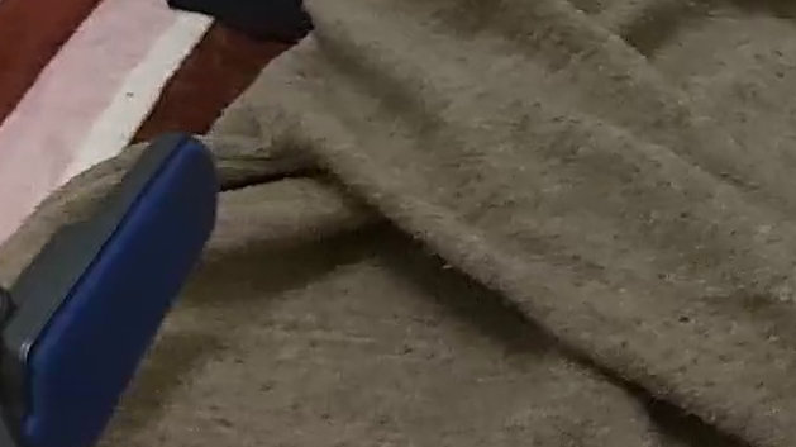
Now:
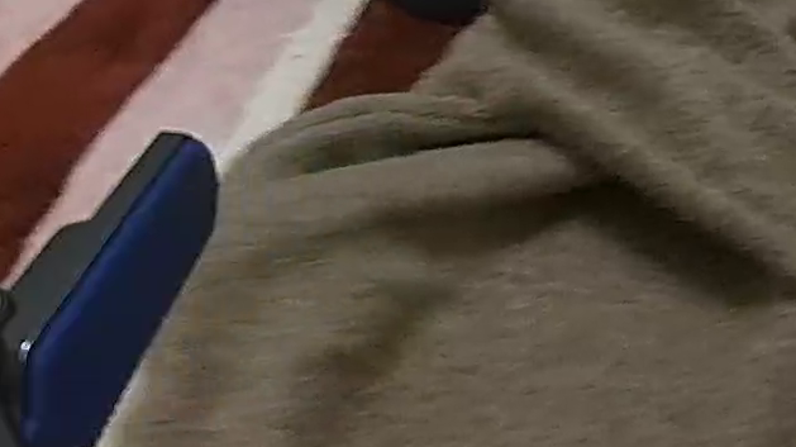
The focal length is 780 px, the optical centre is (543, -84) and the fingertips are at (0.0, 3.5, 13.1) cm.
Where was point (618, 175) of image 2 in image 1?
[387, 217]
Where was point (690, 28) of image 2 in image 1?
[505, 35]
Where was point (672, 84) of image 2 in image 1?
[452, 111]
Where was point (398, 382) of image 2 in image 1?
[160, 432]
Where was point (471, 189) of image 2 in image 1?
[238, 236]
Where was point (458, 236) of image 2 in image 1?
[232, 283]
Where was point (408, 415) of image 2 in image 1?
out of view
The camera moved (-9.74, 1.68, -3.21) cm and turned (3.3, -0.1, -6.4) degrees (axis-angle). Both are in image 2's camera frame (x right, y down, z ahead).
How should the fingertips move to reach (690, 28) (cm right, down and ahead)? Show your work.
Same point in image 1: (505, 35)
Lens distortion: small
Corrected for the turn = (505, 35) rotated by (-3.3, 0.1, 6.4) degrees = (490, 76)
Disparity in x = 490 − 690 = -200 px
Pixels from centre = 490 − 543 = -53 px
Depth = (focal length × move right − pixels from centre × move ahead) ÷ disparity = (780 × (-9.74) − (-53) × (-3.21)) ÷ (-200) = (-7597.2 − 170.13) ÷ (-200) = -7767.33 ÷ (-200) = 38.8 cm
Right of the camera ≈ 7.5 cm
Down from the camera ≈ 5.7 cm
Offset = (right, down, depth) − fingertips = (7.5, 5.7, 38.8) − (0.0, 3.5, 13.1) = (7.5, 2.2, 25.7) cm
Would the fingertips close on that exact spot? no
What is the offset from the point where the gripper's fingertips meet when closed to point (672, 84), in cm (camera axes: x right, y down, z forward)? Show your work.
Same point in image 1: (452, 111)
Lens distortion: small
Corrected for the turn = (452, 111) rotated by (-3.3, 0.1, 6.4) degrees = (428, 148)
Disparity in x = 428 − 672 = -244 px
Pixels from centre = 428 − 543 = -115 px
Depth = (focal length × move right − pixels from centre × move ahead) ÷ disparity = (780 × (-9.74) − (-115) × (-3.21)) ÷ (-244) = (-7597.2 − 369.15) ÷ (-244) = -7966.35 ÷ (-244) = 32.6 cm
Right of the camera ≈ 5.6 cm
Down from the camera ≈ 7.2 cm
Offset = (right, down, depth) − fingertips = (5.6, 7.2, 32.6) − (0.0, 3.5, 13.1) = (5.6, 3.7, 19.5) cm
Would the fingertips close on that exact spot? no
